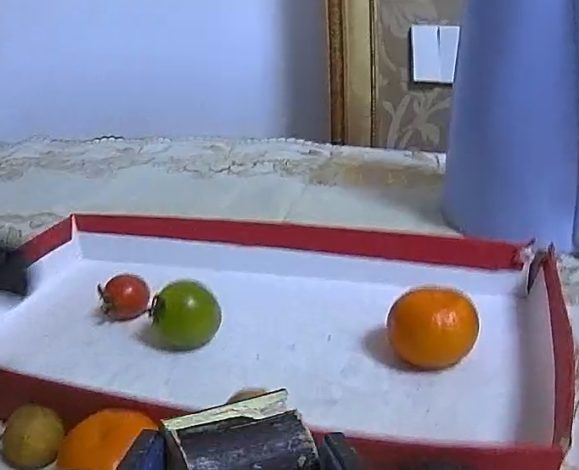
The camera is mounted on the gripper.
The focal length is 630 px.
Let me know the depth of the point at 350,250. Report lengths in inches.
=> 15.3 inches
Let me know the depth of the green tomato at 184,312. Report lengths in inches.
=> 12.2 inches
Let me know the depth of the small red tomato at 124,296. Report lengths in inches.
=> 13.5 inches
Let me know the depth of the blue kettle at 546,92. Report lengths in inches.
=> 16.2 inches
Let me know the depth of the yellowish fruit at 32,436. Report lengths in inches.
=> 9.0 inches
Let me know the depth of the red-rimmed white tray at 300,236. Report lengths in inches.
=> 15.6 inches
